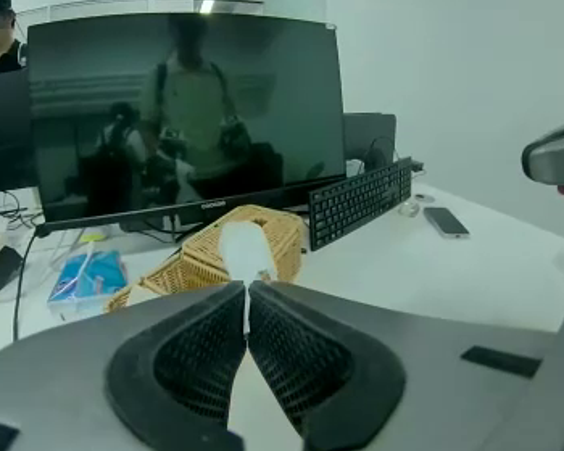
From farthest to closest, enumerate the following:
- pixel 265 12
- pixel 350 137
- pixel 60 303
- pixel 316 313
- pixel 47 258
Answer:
pixel 265 12, pixel 350 137, pixel 47 258, pixel 60 303, pixel 316 313

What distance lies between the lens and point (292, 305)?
9.7 centimetres

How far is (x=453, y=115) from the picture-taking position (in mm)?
1173

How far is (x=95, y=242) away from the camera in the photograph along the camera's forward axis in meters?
0.467

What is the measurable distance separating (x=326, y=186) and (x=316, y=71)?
23.7 cm

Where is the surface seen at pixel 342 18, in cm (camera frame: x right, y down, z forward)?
(59.7, -170.6, 160.2)

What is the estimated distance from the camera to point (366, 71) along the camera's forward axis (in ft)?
5.265

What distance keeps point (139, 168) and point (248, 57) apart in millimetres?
280

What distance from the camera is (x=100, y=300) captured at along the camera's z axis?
0.978ft

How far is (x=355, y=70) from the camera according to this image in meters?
1.690

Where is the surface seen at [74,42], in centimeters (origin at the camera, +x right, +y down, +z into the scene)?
(-32.3, -27.3, 22.4)

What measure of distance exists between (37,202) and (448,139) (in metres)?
1.942

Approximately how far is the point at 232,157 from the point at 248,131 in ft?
0.185

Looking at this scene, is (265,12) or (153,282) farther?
(265,12)

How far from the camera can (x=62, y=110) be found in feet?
0.841

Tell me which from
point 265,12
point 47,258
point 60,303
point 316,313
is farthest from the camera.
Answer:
point 265,12

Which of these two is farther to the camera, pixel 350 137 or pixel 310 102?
pixel 350 137

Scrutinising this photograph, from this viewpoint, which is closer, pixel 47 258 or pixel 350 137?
pixel 47 258

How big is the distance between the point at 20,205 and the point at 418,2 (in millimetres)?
2265

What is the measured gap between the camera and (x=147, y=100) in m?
0.315

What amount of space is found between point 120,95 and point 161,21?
148 millimetres

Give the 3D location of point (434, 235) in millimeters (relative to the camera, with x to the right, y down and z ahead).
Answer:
(354, 37, 549)

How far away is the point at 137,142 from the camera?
33.2cm
